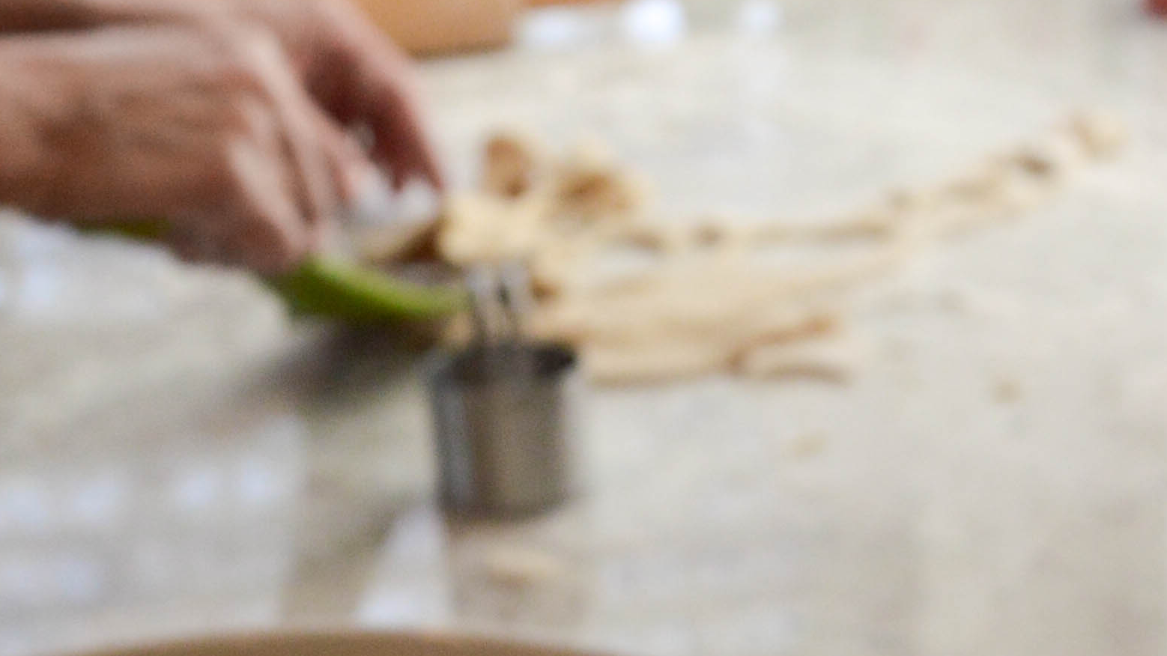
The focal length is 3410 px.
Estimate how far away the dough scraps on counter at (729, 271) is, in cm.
143.5
